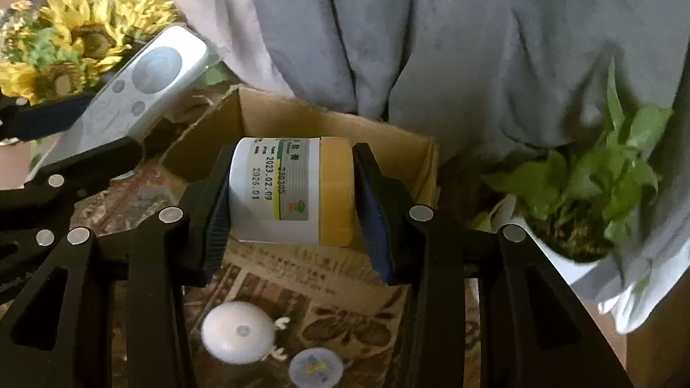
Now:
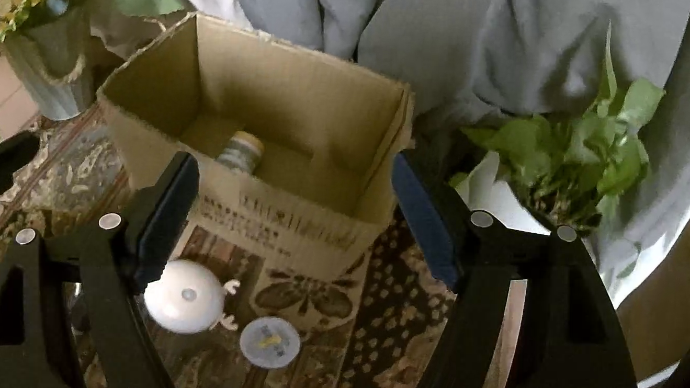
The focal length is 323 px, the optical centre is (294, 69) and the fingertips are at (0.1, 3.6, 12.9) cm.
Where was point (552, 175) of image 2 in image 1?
[569, 205]
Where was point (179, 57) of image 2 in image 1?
[227, 126]
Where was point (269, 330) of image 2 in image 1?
[315, 359]
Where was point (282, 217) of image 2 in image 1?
[328, 262]
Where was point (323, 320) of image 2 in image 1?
[364, 349]
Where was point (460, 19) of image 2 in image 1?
[477, 73]
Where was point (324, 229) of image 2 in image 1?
[364, 270]
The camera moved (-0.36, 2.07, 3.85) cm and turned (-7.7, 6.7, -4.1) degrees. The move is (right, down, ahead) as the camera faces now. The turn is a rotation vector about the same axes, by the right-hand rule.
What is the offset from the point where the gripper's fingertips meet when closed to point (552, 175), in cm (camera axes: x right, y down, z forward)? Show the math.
Same point in image 1: (569, 205)
Lens distortion: too large to triangulate
Estimated depth ≈ 20.3 cm
Right of the camera ≈ 22.5 cm
Down from the camera ≈ 9.3 cm
Offset = (right, down, depth) - fingertips = (22.5, 9.3, 20.3) - (0.1, 3.6, 12.9) = (22.4, 5.7, 7.4) cm
Between the fingers? no
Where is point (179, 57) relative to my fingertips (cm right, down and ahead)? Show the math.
Same point in image 1: (227, 126)
Lens distortion: too large to triangulate
Estimated depth ≈ 32.0 cm
Right of the camera ≈ -12.0 cm
Down from the camera ≈ -1.2 cm
Offset = (right, down, depth) - fingertips = (-12.0, -1.2, 32.0) - (0.1, 3.6, 12.9) = (-12.1, -4.8, 19.1) cm
Between the fingers? no
